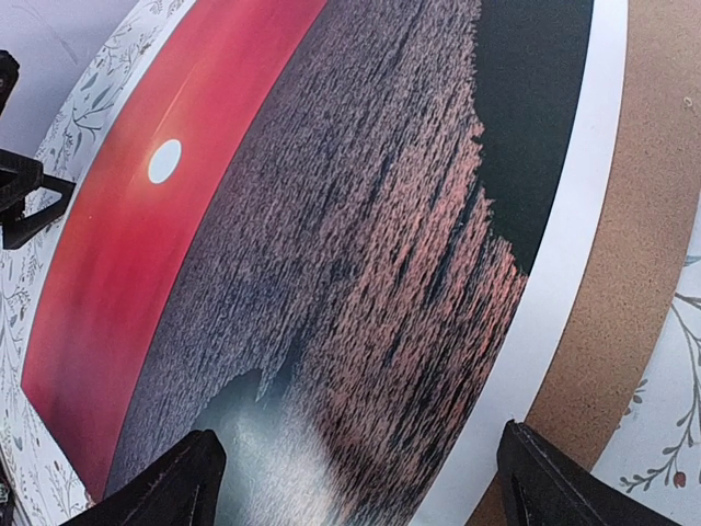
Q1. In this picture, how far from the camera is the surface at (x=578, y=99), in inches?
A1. 4.3

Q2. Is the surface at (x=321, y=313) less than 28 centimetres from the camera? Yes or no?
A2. Yes.

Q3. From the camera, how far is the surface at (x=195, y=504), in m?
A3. 0.079

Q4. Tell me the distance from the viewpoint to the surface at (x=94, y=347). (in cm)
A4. 17.4

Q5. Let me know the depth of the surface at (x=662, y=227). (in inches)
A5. 3.6

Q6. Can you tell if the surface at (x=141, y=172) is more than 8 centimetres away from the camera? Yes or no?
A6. Yes.

